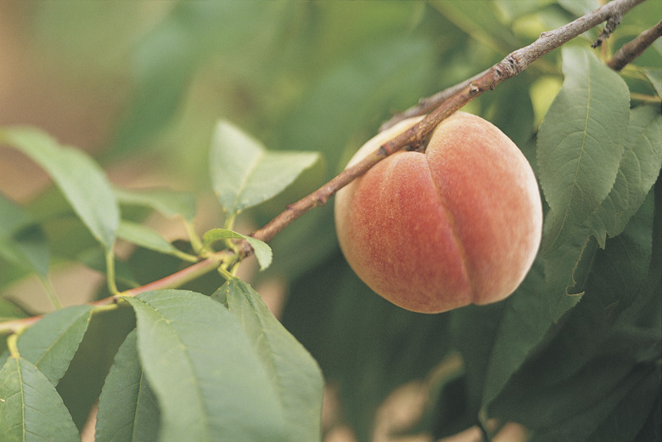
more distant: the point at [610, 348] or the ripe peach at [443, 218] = point at [610, 348]
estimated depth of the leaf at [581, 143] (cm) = 26.4
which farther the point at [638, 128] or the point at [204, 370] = point at [638, 128]
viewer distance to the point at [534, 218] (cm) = 27.2
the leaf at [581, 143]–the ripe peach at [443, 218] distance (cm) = 5.3
